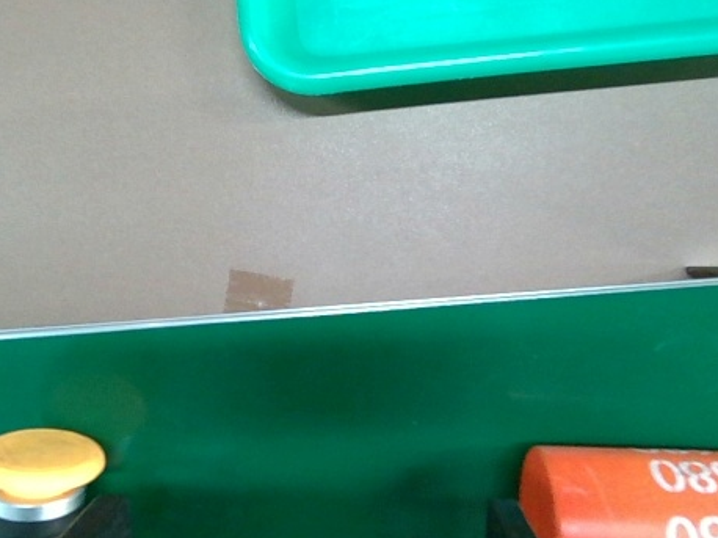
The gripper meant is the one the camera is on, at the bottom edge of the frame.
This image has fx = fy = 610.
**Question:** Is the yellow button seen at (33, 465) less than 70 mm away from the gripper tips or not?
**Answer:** Nope.

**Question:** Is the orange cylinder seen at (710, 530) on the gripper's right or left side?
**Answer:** right

